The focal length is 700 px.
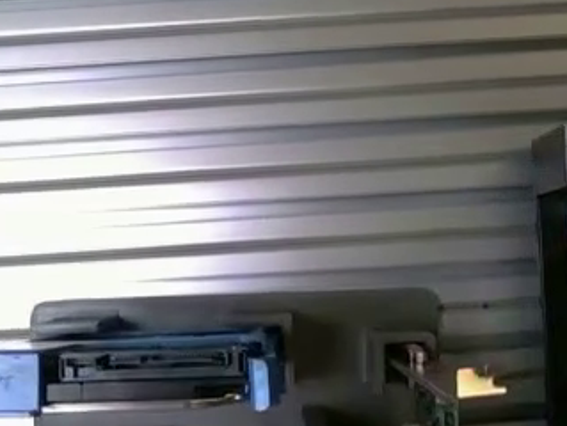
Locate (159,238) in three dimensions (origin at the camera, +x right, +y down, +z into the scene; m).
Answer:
(-0.067, 0.014, 0.380)

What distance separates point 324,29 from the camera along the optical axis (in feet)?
1.281

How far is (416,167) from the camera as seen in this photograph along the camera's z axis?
1.261 feet

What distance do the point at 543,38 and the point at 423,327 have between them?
0.171 meters

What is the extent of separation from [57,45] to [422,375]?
0.855 feet

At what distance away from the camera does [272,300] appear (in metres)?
0.375

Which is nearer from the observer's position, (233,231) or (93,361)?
(93,361)

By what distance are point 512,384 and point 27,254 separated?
10.79 inches

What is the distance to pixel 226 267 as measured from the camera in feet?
1.244

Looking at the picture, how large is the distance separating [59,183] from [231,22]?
5.06 inches

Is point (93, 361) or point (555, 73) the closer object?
point (93, 361)

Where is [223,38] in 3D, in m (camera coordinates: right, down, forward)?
(-0.033, -0.094, 0.390)

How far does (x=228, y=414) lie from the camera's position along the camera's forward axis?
0.365 meters

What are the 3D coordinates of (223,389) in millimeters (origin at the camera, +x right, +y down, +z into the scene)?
(-19, 57, 221)

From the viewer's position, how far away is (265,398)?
0.693ft

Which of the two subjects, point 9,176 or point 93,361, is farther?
point 9,176

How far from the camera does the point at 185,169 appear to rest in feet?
1.258

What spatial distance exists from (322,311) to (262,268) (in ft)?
0.132

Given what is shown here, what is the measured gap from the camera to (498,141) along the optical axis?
385mm

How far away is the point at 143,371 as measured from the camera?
222mm

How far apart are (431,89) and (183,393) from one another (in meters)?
0.237
